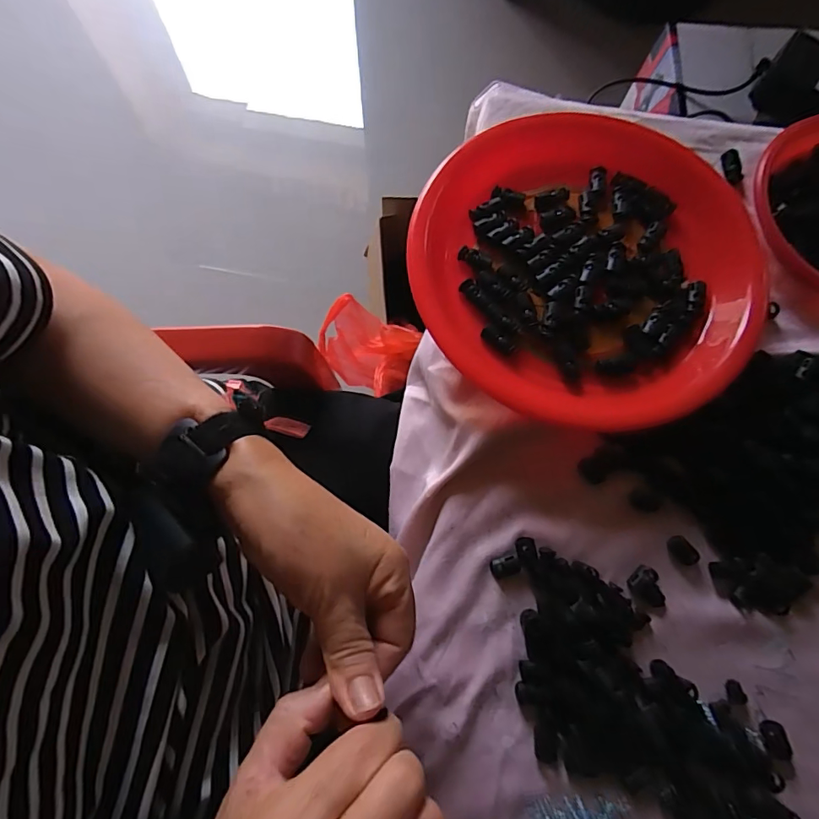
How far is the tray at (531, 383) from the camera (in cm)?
36.7
